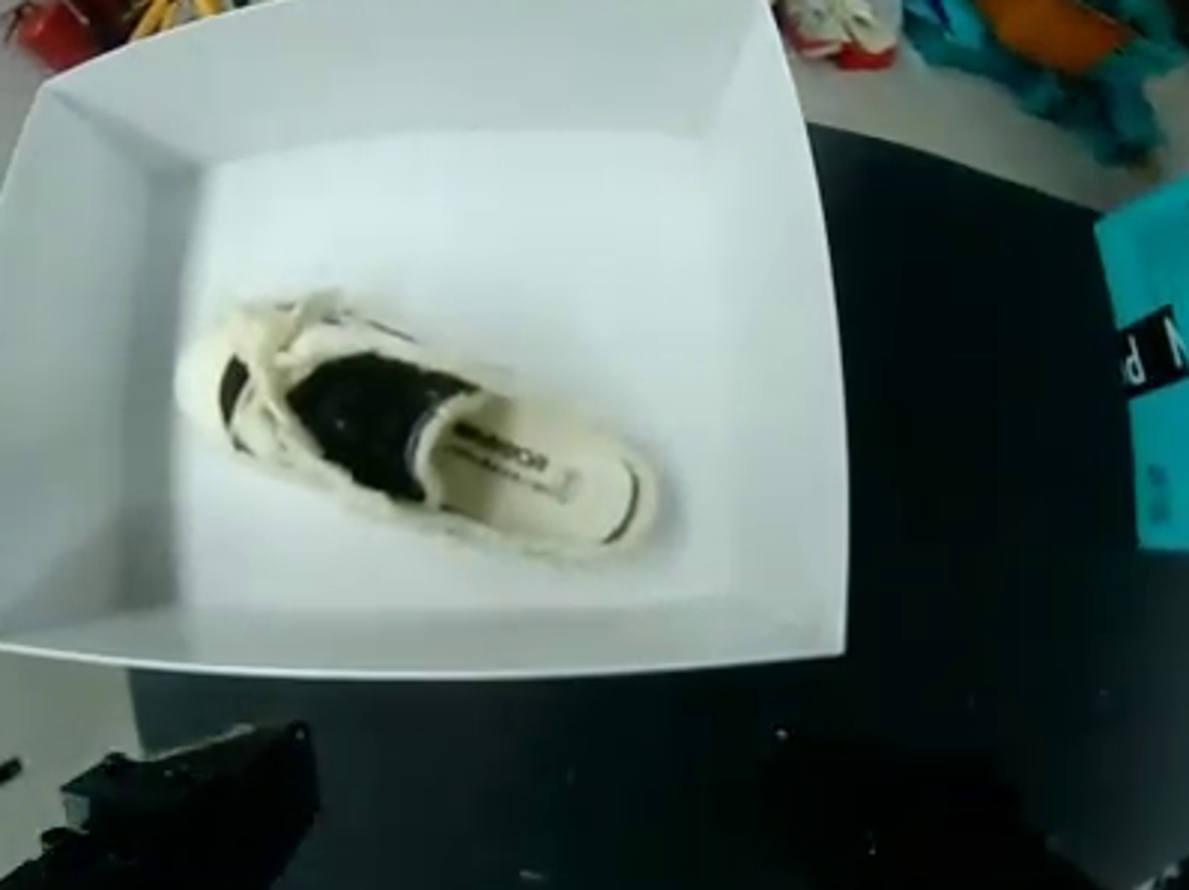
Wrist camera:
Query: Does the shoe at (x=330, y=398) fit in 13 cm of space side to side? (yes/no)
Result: yes
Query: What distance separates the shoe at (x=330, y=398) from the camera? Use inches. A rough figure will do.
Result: 11 in
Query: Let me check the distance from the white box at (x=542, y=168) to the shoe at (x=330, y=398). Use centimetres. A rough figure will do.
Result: 19 cm
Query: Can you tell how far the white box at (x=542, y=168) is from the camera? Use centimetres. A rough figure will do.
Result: 34 cm
